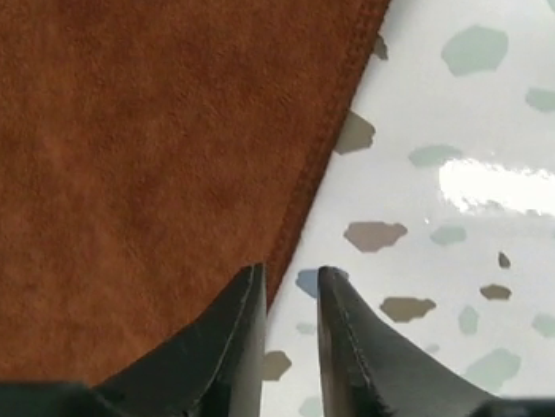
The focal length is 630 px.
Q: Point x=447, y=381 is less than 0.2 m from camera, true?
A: yes
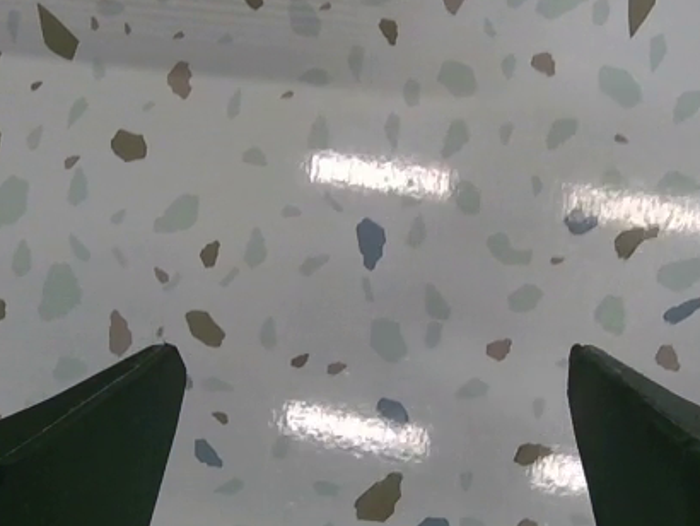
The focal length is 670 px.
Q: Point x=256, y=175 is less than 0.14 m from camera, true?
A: no
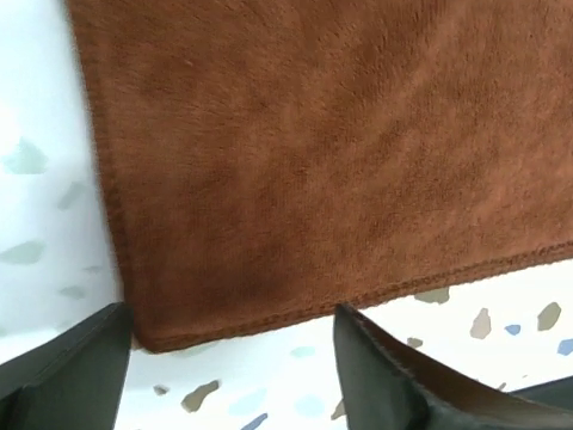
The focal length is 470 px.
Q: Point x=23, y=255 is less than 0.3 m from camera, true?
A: yes
